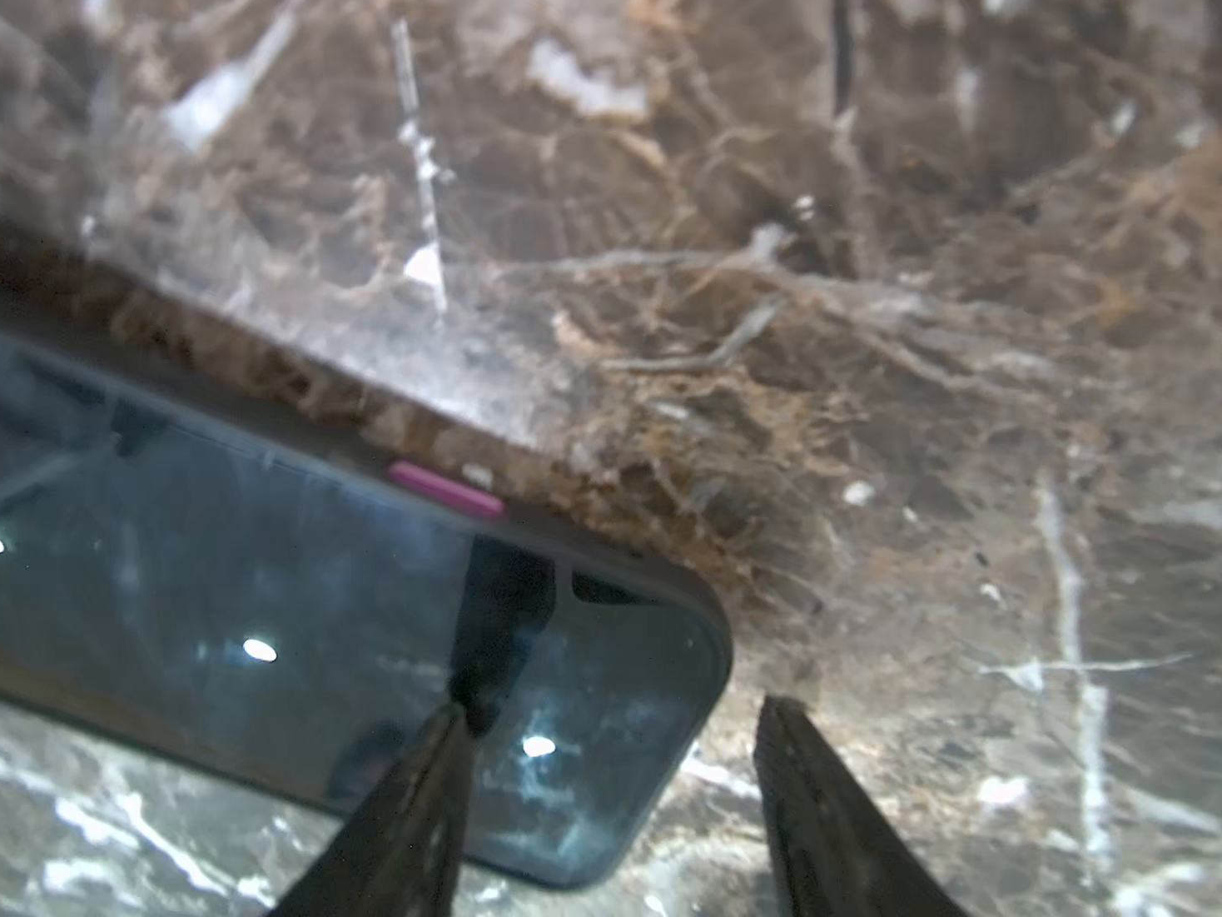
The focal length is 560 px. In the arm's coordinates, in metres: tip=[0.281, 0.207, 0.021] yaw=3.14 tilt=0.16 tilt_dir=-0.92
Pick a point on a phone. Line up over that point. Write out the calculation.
Phone: at (102, 540)
Going straight down, the gripper lands at: (611, 722)
Error right in the picture ~ -0.081 m
Error up in the picture ~ 0.032 m
Picture right, in the arm's axes = (cos(yaw), sin(yaw)) = (cos(3.14), sin(3.14)) = (-1.000, 0.002)
Picture up, in the arm's axes = (-sin(yaw), cos(yaw)) = (-0.002, -1.000)
Move = error right * picture right + error up * picture up = -0.081 * (-1.000, 0.002) + 0.032 * (-0.002, -1.000) = (0.081, -0.032) m
Goal = tip + move = (0.281, 0.207) + (0.081, -0.032) = (0.362, 0.175) m
Distance to move = sqrt(0.081**2 + (-0.032)**2) = 0.087 m
Lined up to begin with (within 0.02 m)? 0.087 >= 0.02, so no
